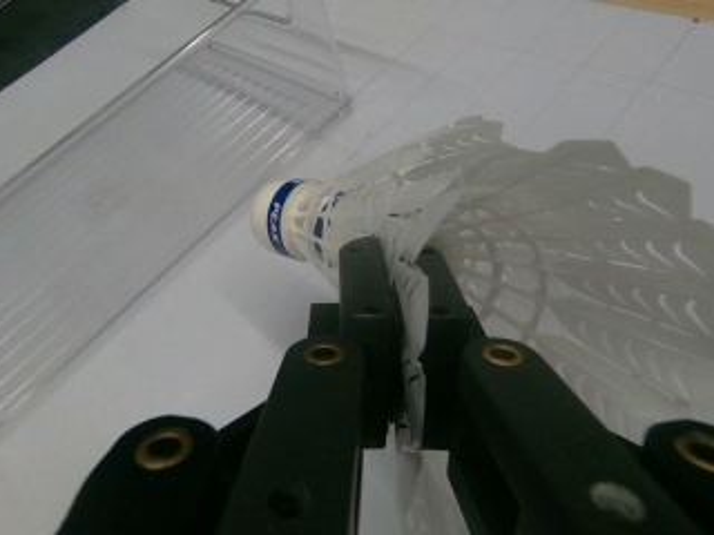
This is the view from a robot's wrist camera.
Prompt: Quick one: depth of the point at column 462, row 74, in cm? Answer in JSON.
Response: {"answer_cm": 25}

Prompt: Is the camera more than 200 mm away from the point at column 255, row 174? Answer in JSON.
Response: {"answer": true}

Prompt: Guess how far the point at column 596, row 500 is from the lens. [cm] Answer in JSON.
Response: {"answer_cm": 5}

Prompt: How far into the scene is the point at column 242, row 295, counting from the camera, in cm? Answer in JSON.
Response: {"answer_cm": 20}

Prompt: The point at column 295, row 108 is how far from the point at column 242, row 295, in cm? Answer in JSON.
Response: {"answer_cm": 12}

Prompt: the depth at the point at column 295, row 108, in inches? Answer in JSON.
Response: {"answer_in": 10}

